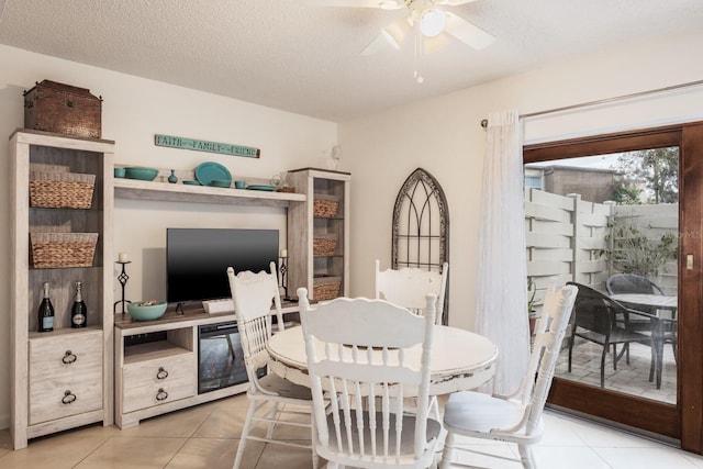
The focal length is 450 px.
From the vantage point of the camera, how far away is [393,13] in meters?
2.59

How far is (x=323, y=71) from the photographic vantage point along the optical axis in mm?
3482

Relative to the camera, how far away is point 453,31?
2299 millimetres

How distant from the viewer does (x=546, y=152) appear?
136 inches

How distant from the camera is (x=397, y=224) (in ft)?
14.4

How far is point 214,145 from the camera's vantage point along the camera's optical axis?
159 inches

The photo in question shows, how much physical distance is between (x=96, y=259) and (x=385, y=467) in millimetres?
2513

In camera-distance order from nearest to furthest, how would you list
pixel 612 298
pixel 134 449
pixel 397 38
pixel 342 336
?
pixel 342 336
pixel 397 38
pixel 134 449
pixel 612 298

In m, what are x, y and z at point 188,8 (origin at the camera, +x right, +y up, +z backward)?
(-0.91, 1.27, -2.51)

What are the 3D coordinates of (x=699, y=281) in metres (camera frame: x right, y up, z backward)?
(2.12, -0.29, -2.73)

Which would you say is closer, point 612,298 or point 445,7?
point 445,7

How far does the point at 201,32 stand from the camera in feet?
9.20

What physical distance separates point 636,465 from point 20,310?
376 centimetres

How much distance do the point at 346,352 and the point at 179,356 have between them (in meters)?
1.73

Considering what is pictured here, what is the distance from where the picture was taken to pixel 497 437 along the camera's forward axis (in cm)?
191

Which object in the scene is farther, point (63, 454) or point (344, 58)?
point (344, 58)

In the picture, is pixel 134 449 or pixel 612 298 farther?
pixel 612 298

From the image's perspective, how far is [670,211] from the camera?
2922mm

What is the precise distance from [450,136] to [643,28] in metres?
1.58

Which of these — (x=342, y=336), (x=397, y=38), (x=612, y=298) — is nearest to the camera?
(x=342, y=336)

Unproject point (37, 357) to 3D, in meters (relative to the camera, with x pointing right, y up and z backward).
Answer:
(-1.95, -0.76, -2.78)

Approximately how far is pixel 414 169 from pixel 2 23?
3185 millimetres

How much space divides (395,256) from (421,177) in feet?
2.62
